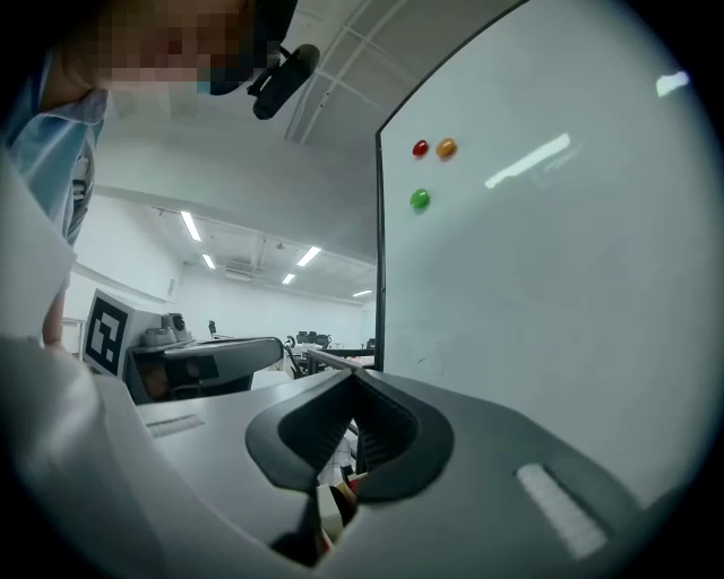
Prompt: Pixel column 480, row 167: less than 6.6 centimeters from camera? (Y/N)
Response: N

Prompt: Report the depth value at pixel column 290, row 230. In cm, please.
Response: ~166 centimeters

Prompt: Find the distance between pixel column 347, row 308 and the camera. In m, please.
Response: ~5.72 meters

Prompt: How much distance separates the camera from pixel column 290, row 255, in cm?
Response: ~457 centimeters

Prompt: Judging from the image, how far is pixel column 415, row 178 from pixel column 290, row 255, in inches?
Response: ~192 inches

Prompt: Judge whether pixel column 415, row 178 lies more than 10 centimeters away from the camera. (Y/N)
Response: Y

